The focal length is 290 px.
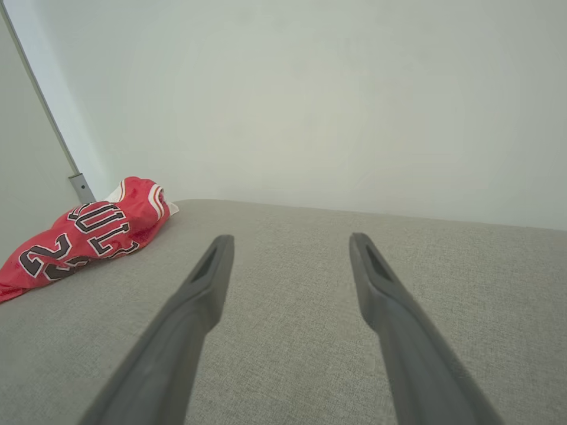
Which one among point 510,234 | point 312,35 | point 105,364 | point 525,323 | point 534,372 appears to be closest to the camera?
point 534,372

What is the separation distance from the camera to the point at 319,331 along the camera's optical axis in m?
0.227

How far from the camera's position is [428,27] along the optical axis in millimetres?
426

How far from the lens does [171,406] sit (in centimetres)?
5.9

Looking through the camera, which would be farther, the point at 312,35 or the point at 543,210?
the point at 312,35

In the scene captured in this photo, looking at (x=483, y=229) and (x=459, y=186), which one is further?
(x=459, y=186)

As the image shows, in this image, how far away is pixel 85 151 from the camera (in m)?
1.020

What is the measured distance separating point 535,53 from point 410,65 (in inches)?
6.48

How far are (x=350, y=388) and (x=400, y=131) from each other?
0.443 meters

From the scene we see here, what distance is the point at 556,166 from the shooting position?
39.5 cm

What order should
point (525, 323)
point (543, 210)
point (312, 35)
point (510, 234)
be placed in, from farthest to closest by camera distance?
point (312, 35)
point (543, 210)
point (510, 234)
point (525, 323)

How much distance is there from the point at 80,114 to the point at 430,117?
1.066 metres

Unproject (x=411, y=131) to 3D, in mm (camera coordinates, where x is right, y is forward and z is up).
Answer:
(221, 491, 139)

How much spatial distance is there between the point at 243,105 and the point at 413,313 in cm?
65.3

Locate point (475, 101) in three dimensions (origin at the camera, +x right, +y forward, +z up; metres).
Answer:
(0.290, 0.425, 0.169)

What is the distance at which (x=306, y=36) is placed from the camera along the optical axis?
530mm

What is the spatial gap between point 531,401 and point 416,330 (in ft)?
0.523

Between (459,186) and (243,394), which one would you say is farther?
(459,186)

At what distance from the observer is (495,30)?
38.4 cm

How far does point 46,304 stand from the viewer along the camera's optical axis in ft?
1.172

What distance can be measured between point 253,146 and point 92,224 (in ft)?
1.252

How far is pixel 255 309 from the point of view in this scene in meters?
0.264

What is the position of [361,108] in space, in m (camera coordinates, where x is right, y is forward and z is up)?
(0.140, 0.522, 0.187)
